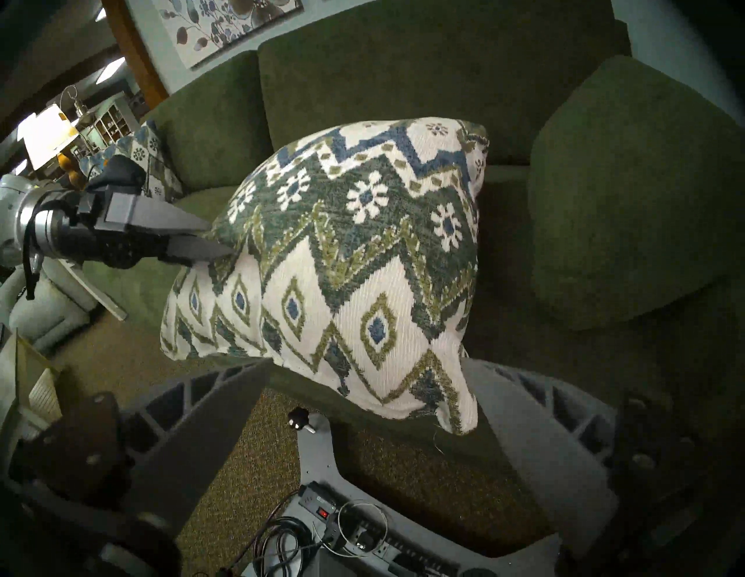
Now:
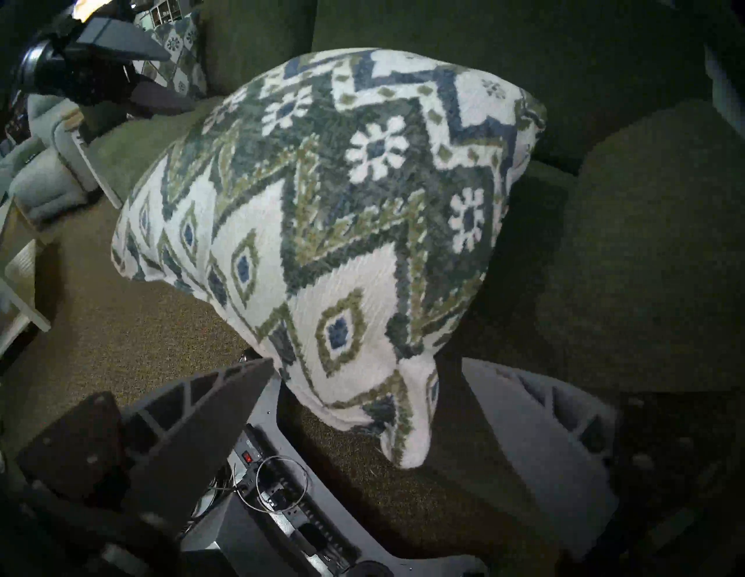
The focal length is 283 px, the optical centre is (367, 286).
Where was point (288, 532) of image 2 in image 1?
[384, 568]
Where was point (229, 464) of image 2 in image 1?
[305, 524]
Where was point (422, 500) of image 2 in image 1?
[499, 500]
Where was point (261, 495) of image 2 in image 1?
[348, 542]
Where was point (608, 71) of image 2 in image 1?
[526, 69]
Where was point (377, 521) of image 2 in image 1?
[463, 534]
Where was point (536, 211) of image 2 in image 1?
[505, 209]
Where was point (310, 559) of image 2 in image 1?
out of view
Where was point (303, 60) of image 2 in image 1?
[289, 150]
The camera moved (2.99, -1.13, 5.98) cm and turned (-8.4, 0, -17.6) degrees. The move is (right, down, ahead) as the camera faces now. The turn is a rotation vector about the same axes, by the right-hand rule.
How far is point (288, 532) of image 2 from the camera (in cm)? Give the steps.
Same point in image 1: (384, 568)
Lens distortion: too large to triangulate
Depth by eye ≈ 49.3 cm
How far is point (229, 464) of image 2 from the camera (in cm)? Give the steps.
Same point in image 1: (305, 524)
Lens distortion: too large to triangulate
Depth by eye ≈ 59.7 cm
